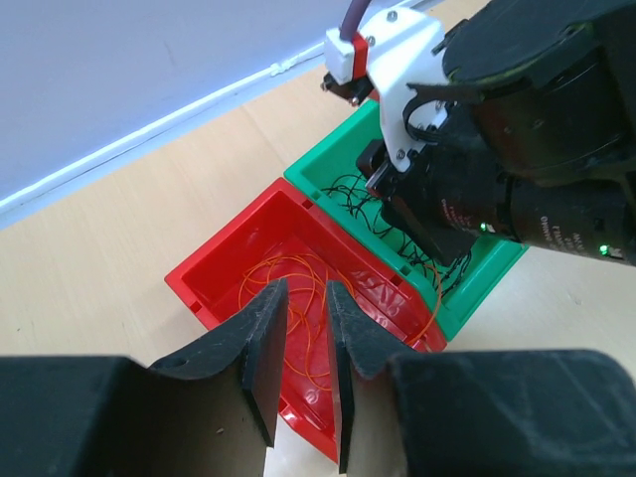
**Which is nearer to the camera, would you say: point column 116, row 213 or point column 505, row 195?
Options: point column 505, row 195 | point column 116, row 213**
point column 505, row 195

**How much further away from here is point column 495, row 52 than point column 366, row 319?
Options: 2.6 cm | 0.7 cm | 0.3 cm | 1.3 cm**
2.6 cm

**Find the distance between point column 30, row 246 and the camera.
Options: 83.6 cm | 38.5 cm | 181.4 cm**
38.5 cm

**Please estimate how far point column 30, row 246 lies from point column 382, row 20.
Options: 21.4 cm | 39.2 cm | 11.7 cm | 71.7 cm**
39.2 cm

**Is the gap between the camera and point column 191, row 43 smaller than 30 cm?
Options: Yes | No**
No

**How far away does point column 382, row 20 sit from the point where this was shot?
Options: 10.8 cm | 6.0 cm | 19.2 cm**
19.2 cm

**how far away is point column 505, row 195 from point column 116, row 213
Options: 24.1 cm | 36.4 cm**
36.4 cm

